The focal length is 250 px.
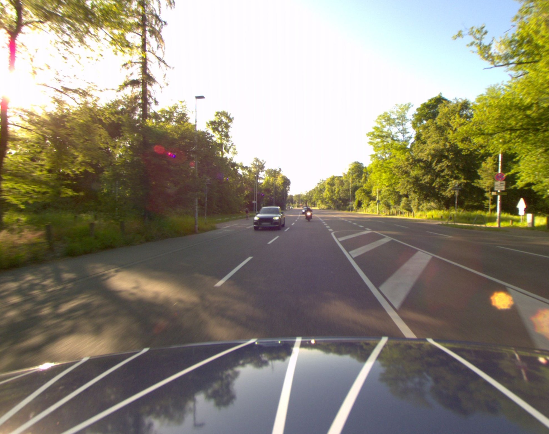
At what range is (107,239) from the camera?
33.4 ft

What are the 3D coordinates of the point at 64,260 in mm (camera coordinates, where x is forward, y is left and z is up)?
(8492, 6328, -1324)

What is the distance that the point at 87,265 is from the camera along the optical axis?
8.18 meters

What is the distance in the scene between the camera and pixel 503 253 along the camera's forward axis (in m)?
7.77

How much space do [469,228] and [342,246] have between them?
35.1 ft

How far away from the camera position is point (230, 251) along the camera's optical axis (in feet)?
33.1

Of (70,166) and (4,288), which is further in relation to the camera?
(70,166)

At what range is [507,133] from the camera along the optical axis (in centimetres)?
1300

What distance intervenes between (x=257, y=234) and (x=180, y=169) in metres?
5.71

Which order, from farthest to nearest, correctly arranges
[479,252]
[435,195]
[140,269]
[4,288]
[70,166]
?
[435,195]
[70,166]
[479,252]
[140,269]
[4,288]

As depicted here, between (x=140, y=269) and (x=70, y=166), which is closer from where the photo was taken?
(x=140, y=269)

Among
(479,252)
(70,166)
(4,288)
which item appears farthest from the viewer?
(70,166)

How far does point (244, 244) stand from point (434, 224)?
16386 millimetres

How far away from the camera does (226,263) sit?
7.93 metres

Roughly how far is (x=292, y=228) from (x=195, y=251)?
11067 millimetres

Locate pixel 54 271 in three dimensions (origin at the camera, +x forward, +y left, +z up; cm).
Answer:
(744, 579, -143)

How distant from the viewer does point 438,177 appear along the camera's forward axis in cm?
3290

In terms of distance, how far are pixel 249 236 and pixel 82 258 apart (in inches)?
306

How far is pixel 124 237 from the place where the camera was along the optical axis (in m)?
11.5

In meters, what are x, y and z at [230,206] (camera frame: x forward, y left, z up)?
(48.67, 7.97, 2.08)

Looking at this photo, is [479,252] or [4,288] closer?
[4,288]

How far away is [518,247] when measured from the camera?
8.88m

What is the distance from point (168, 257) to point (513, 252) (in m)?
11.9
